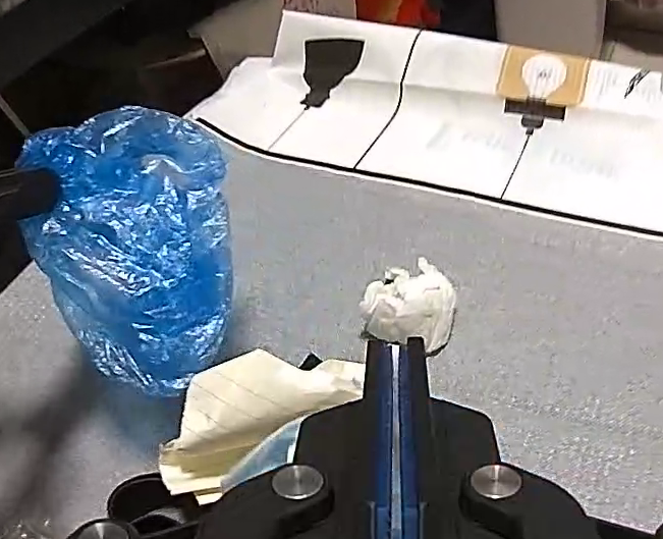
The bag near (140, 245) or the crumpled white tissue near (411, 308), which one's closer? the bag
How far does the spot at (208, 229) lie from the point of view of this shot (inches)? ~9.7 in
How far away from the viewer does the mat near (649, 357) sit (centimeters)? ~25.5 cm
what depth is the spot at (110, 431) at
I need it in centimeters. ~28.6 cm
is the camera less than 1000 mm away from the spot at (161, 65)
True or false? true
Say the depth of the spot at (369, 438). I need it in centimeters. ~9.5 cm
